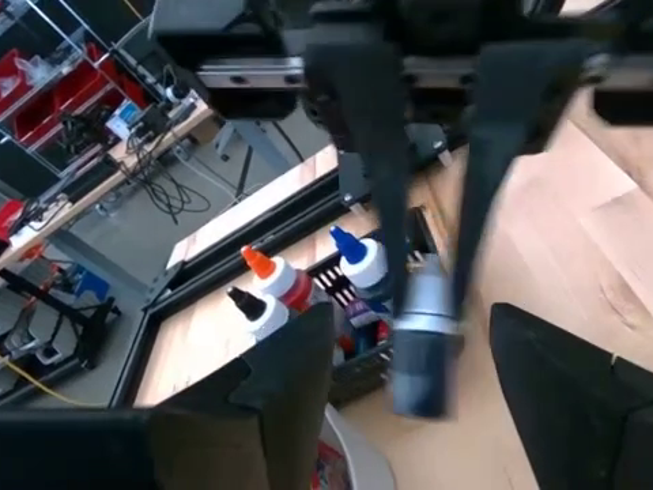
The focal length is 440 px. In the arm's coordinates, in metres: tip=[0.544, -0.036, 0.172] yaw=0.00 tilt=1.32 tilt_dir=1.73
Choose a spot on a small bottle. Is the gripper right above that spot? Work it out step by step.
Small bottle: pixel (267, 313)
Where the gripper would land: (448, 367)
Error right in the picture: about -0.129 m
Error up in the picture: about 0.122 m
Picture right, in the arm's axes = (cos(yaw), sin(yaw)) = (cos(0.00), sin(0.00)) = (1.000, 0.000)
Picture up, in the arm's axes = (-sin(yaw), cos(yaw)) = (0.000, 1.000)
Move = error right * picture right + error up * picture up = -0.129 * (1.000, 0.000) + 0.122 * (0.000, 1.000) = (-0.129, 0.122) m
Target = tip + move = (0.544, -0.036) + (-0.129, 0.122) = (0.415, 0.086) m
Length of the move = sqrt((-0.129)^2 + 0.122^2) = 0.178 m
Lined up (within 0.02 m)? 0.178 >= 0.02, so no
